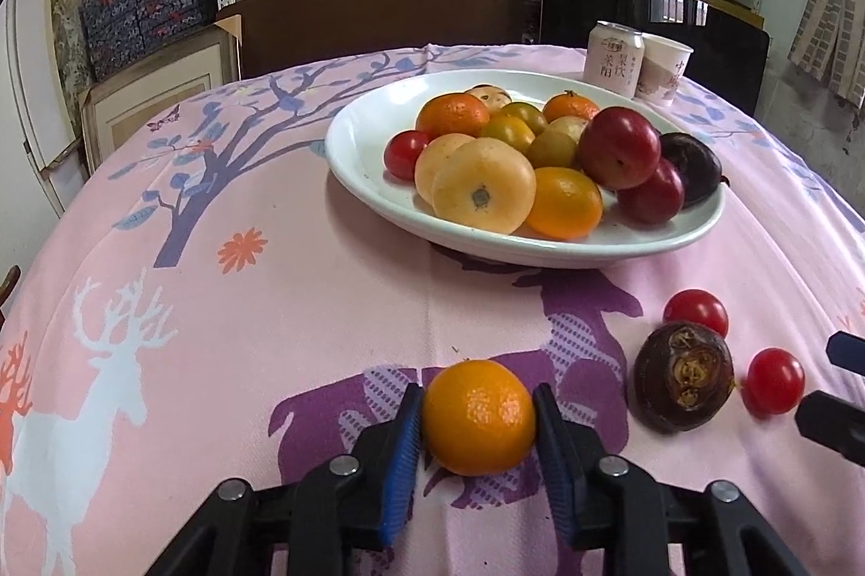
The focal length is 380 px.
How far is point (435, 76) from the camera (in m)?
0.281
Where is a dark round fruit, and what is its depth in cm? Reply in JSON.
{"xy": [682, 370], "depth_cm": 12.0}
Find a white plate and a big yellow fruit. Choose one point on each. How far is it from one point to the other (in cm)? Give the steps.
White plate: pixel (358, 137), depth ≈ 21.8 cm
Big yellow fruit: pixel (477, 411), depth ≈ 10.0 cm
Gap in the image plane ≈ 15.5 cm
Depth gap = 21.8 − 10.0 = 11.8 cm
Straight-line distance = √(gap in the image plane² + depth gap²) = √(15.5² + 11.8²) = 19.5 cm
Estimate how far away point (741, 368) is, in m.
0.148
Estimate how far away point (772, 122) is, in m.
1.082
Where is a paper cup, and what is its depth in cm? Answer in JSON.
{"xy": [665, 57], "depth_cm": 32.8}
